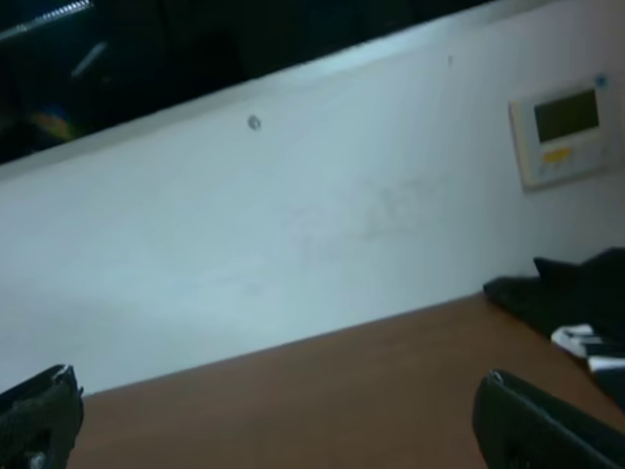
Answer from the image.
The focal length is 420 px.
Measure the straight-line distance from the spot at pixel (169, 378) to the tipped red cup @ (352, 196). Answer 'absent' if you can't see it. absent
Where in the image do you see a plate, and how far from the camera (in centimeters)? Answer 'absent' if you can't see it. absent
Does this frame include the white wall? yes
